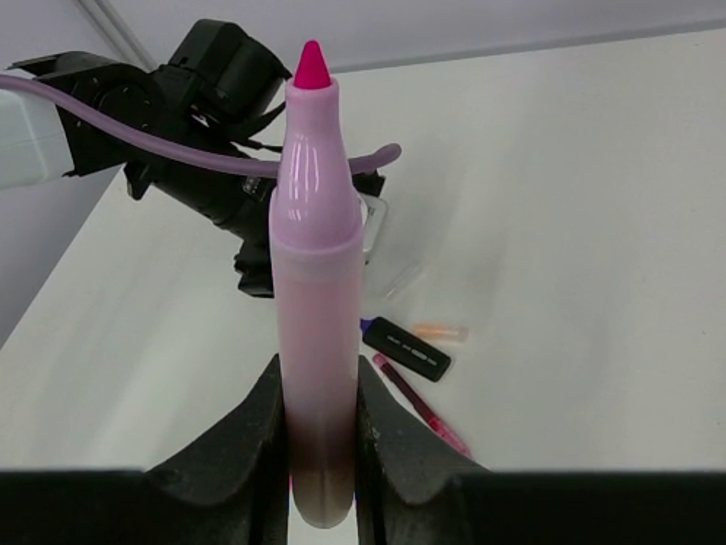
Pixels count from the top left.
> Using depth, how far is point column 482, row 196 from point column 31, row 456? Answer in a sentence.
The Euclidean distance from point column 482, row 196 to point column 31, row 456 measures 20.8 inches.
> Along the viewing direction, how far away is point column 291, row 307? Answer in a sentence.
Point column 291, row 307 appears at a camera distance of 3.6 inches.
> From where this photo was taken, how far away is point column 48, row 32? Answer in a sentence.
The camera is separated from point column 48, row 32 by 30.6 inches.
